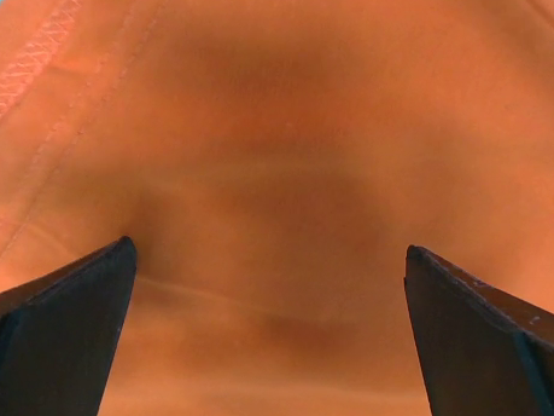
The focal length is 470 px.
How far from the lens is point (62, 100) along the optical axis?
13.4 centimetres

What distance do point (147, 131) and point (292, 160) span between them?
4.4cm

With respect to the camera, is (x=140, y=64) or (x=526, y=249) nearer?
(x=140, y=64)

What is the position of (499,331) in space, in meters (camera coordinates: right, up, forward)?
(0.039, -0.022, 0.083)

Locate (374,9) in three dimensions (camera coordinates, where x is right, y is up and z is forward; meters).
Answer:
(0.027, 0.055, 0.129)

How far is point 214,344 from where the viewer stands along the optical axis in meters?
0.173

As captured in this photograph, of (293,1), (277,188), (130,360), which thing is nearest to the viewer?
(293,1)

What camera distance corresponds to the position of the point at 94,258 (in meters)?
0.127

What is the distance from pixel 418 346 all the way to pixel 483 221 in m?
0.054

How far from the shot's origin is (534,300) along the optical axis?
17.8 cm

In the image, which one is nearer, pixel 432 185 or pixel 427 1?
pixel 427 1

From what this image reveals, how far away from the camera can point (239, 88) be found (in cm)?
13.6

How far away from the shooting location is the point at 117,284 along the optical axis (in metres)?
0.137

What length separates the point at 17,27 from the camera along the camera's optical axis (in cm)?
12.5

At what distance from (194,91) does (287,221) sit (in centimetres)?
5.1

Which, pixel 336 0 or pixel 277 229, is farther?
pixel 277 229

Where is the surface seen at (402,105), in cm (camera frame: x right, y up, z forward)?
(3.8, 3.1, 14.2)

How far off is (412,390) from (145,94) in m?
0.151

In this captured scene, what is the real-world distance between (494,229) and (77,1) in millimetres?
148

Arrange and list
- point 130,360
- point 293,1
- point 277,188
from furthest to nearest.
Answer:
point 130,360 → point 277,188 → point 293,1

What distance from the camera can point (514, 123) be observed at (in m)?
0.147

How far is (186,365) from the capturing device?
0.176 m

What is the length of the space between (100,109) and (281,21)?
57 mm
